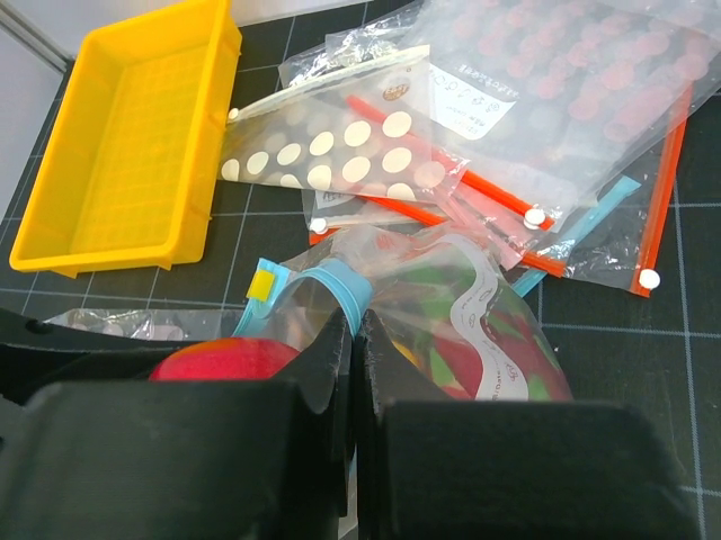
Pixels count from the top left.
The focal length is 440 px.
Is pixel (x=597, y=515) set back farther from the camera than pixel (x=104, y=305)?
=> No.
Is pixel (x=158, y=360) set back farther from the camera than pixel (x=664, y=146)?
=> No.
Is pixel (x=651, y=42) set back farther from the camera than pixel (x=245, y=176)?
=> No.
